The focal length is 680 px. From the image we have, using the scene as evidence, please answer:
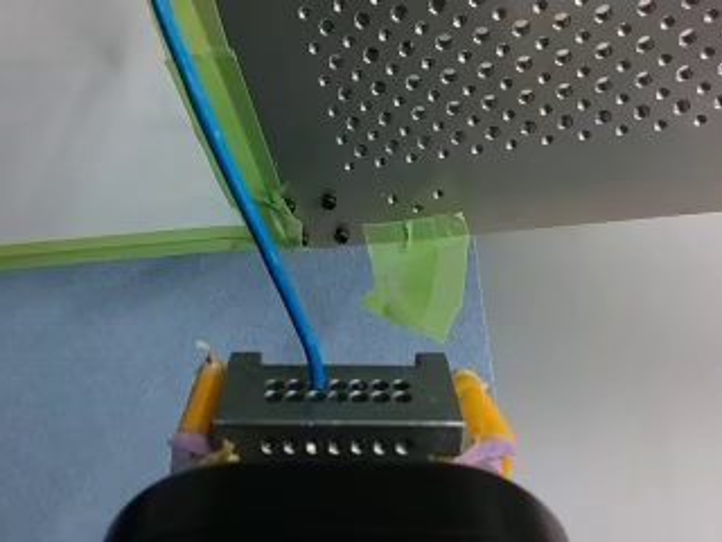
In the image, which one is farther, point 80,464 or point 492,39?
point 80,464

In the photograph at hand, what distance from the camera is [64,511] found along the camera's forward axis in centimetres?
70.1

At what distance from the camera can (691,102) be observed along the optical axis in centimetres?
38.1

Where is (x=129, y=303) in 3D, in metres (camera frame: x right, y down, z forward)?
(-0.218, 0.031, 0.631)

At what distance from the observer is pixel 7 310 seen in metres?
0.63

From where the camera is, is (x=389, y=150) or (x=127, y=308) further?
(x=127, y=308)

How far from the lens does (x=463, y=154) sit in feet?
1.39

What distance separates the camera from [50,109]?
44.5 cm

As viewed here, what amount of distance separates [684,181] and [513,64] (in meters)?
0.13

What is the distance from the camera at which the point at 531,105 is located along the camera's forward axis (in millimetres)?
393

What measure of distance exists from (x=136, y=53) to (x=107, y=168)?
0.10m

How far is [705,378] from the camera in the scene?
0.70m

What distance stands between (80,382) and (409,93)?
45.5cm

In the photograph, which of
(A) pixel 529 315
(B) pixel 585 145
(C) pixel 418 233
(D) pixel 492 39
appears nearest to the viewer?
(D) pixel 492 39

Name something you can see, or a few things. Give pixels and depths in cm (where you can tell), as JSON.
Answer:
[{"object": "blue cable", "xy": [249, 213]}, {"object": "black connector", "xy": [335, 400]}, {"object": "blue cloth", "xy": [19, 373], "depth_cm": 65.6}]

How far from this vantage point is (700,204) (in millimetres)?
427

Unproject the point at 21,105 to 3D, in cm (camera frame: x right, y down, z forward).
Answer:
(-22.7, -11.1, 44.8)

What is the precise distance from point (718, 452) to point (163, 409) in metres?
0.57
